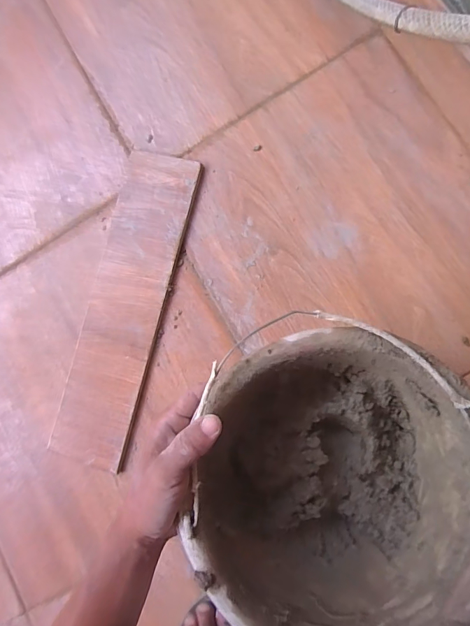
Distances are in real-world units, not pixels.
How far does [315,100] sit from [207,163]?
0.150 m

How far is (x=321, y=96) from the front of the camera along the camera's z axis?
486 mm

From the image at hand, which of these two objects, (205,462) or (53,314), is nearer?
(205,462)

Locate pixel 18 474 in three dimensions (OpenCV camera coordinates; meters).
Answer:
(-0.277, 0.207, 0.516)

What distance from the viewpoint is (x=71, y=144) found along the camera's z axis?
534 millimetres

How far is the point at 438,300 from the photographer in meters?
0.448

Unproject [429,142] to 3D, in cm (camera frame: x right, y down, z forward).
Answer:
(22.5, -19.7, 46.5)

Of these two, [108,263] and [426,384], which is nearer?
[426,384]

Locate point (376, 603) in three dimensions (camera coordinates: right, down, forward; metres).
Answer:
(0.119, 0.245, 0.339)

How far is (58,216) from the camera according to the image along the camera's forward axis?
529 mm

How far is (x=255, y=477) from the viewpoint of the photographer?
383 millimetres

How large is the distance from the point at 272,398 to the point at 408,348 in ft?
0.439

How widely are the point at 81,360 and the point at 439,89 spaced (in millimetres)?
535

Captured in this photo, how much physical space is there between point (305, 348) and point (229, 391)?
0.230ft

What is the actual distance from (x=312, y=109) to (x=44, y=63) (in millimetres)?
367

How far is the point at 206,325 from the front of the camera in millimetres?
489

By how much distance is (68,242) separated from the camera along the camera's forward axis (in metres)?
0.526

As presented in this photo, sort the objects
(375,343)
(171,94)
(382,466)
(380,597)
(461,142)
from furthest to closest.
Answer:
(171,94)
(461,142)
(382,466)
(380,597)
(375,343)

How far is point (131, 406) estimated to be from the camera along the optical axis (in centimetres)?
49.2

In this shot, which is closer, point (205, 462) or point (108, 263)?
point (205, 462)

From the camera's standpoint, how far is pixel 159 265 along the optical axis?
1.619 ft

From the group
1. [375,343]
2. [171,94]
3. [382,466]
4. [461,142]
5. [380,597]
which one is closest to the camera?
[375,343]

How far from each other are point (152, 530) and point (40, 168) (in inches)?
18.44
